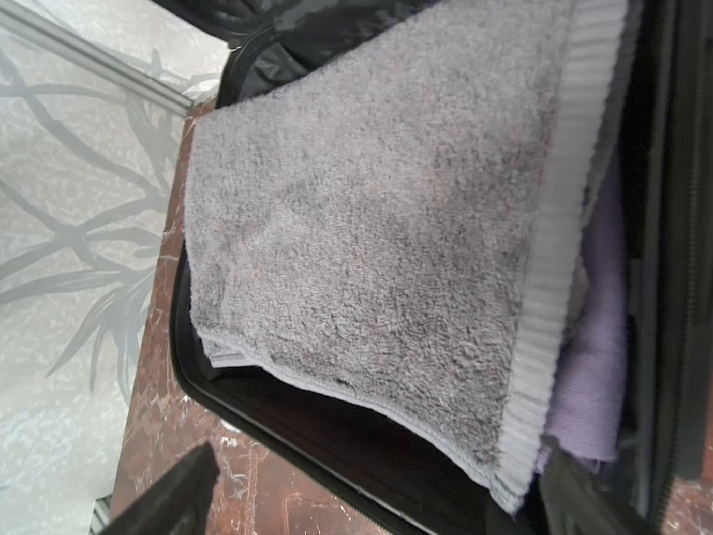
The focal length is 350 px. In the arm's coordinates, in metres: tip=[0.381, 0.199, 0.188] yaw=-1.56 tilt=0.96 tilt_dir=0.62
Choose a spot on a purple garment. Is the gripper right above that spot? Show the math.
Purple garment: pixel (594, 380)
Going straight down, the gripper lands at: (485, 424)
Error right in the image ~ 0.044 m
Error up in the image ~ 0.019 m
Image right, in the arm's axes = (cos(yaw), sin(yaw)) = (cos(-1.56), sin(-1.56)) = (0.011, -1.000)
Image up, in the arm's axes = (-sin(yaw), cos(yaw)) = (1.000, 0.011)
Move = error right * image right + error up * image up = 0.044 * (0.011, -1.000) + 0.019 * (1.000, 0.011) = (0.019, -0.044) m
Target = tip + move = (0.381, 0.199) + (0.019, -0.044) = (0.400, 0.155) m
Length of the move = sqrt(0.019**2 + (-0.044)**2) = 0.048 m
Lined up (within 0.02 m)? 0.048 >= 0.02, so no
